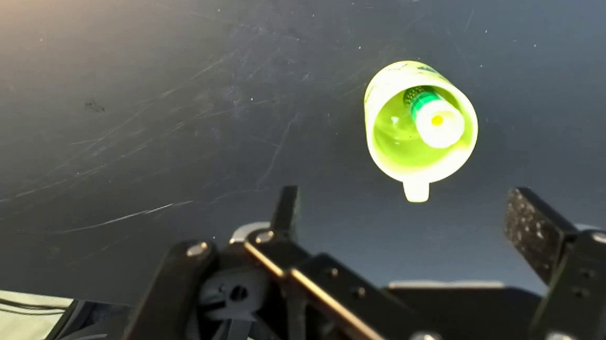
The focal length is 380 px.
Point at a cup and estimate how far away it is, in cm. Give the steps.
Position in the image: (385, 82)
Endpoints: (375, 163), (454, 85)
Size in pixels = sqrt((454 - 375)^2 + (163 - 85)^2) = 111 px
Actual size ≈ 8.7 cm
Depth = focal length * actual size / size in pixels = 380 * 8.7 / 111 = 29.8 cm
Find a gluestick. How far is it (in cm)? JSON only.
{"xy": [439, 122], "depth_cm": 27.5}
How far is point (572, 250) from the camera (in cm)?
10.6
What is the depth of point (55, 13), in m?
0.366
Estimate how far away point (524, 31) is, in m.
0.358
